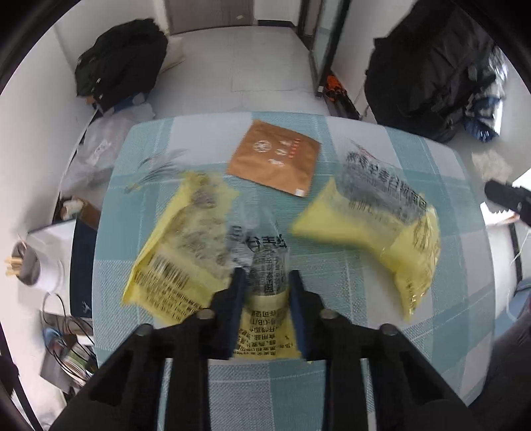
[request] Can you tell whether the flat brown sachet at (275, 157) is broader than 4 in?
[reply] no
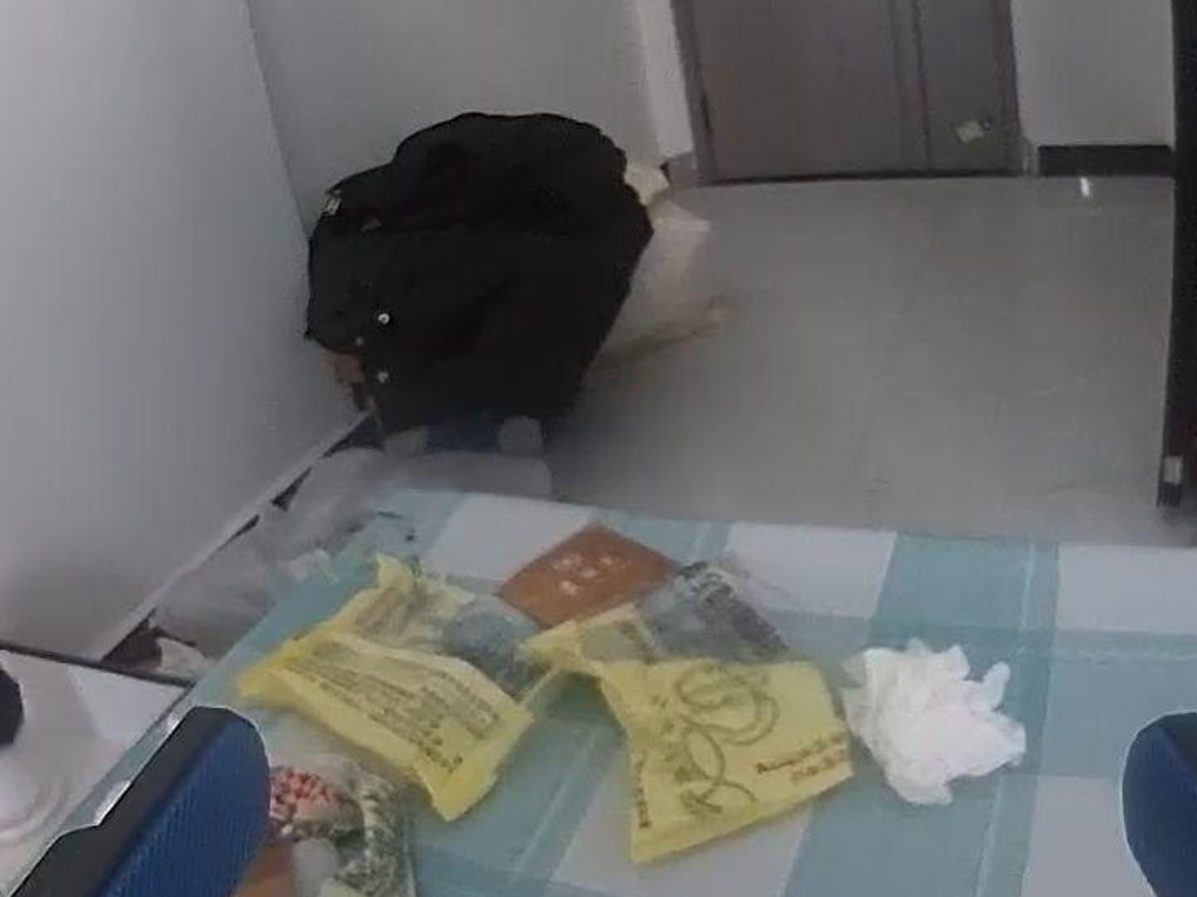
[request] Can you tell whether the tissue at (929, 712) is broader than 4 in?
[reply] no
